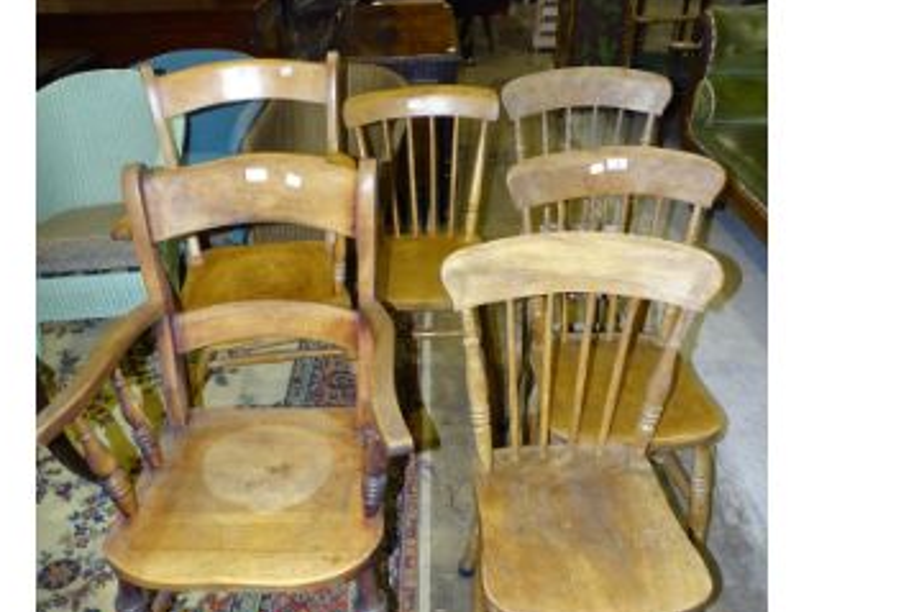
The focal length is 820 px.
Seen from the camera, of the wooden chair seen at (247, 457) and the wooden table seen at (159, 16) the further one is the wooden table.
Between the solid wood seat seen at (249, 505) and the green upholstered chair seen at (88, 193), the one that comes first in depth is the solid wood seat.
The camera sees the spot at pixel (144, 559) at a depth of 1.19m.
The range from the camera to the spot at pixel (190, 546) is 1.20m.
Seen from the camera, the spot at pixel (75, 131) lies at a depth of 2.18m.
